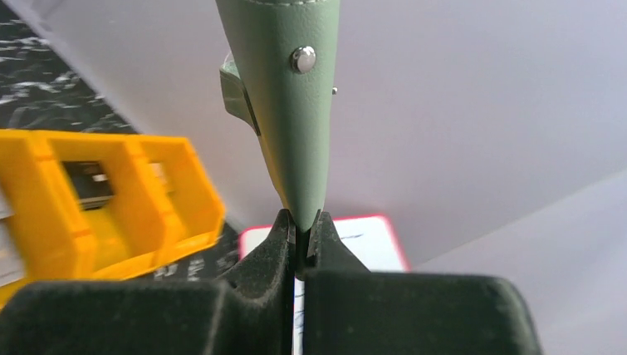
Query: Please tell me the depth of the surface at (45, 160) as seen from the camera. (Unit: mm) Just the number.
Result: 376
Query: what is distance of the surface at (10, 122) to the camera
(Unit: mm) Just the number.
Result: 452
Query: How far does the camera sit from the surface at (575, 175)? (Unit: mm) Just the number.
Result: 677
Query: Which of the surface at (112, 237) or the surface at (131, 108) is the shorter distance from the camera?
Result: surface at (112, 237)
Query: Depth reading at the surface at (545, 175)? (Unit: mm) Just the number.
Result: 683
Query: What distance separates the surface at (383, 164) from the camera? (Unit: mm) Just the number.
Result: 686
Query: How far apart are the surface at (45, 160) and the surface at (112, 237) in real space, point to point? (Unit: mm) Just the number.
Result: 142
